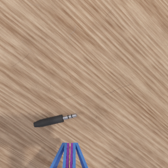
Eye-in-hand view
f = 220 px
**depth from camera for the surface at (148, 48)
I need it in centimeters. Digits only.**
18.4

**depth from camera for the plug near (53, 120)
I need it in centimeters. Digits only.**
20.4

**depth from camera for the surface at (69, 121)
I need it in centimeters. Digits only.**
21.3

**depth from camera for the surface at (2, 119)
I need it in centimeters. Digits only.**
21.0

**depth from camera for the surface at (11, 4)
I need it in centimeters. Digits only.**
16.5

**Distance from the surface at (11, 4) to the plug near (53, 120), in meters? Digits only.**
0.106

